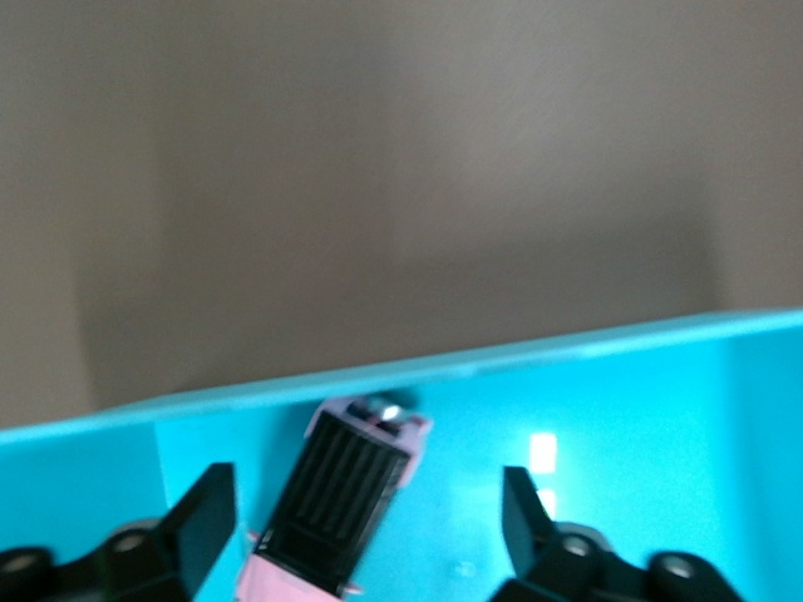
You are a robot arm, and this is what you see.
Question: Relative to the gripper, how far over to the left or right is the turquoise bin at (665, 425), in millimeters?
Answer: About 140 millimeters to the right, I think.

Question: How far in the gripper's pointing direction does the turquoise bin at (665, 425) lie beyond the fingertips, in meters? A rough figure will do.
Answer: Still 0.07 meters.

